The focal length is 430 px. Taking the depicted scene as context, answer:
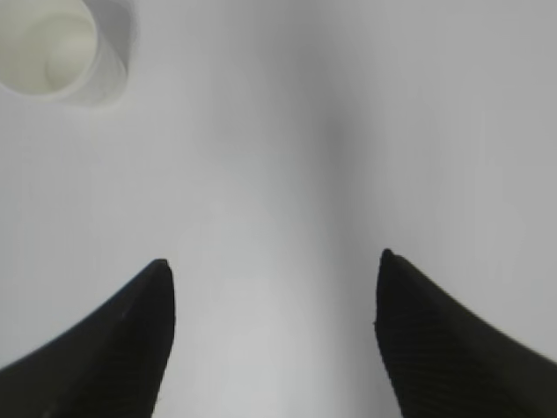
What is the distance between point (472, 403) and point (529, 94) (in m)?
0.366

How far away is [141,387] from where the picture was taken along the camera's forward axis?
0.094 m

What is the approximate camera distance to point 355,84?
0.362m

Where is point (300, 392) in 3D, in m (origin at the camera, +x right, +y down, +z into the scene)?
(0.018, 0.152, 0.369)

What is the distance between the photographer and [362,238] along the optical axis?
36.5 cm

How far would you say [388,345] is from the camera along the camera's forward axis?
11.4cm

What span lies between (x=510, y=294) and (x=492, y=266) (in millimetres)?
29

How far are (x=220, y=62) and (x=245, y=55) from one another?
2.1 cm

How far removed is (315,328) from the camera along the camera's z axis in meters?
0.367

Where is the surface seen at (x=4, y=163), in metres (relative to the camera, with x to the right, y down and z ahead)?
(-0.222, -0.037, 0.353)

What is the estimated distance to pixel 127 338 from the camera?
0.291ft

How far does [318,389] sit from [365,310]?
77mm

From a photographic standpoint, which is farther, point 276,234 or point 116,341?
point 276,234

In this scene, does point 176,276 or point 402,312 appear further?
point 176,276

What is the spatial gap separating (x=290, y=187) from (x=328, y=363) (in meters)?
0.151

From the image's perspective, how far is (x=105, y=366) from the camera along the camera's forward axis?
0.077 metres

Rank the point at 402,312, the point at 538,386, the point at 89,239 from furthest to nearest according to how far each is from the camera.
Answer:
the point at 89,239, the point at 402,312, the point at 538,386

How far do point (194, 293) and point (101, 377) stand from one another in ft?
0.955

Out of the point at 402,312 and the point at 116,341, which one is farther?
the point at 402,312

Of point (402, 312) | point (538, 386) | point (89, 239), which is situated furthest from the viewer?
point (89, 239)

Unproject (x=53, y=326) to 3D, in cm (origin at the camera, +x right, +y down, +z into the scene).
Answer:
(-18.3, 9.6, 35.8)

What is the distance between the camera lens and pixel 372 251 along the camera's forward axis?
0.366 meters

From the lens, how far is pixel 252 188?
1.184 ft
